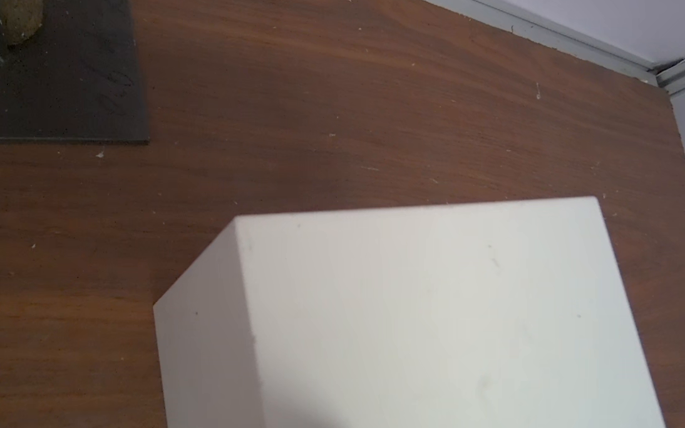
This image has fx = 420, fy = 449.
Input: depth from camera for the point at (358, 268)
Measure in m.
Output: approx. 0.107 meters
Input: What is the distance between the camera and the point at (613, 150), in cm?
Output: approx. 52.9 centimeters
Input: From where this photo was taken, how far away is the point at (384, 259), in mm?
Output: approx. 112 millimeters
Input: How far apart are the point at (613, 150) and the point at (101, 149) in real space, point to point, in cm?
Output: approx. 54.1 centimeters
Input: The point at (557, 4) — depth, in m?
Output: approx. 0.495 meters
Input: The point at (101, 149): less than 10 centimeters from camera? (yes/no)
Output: no
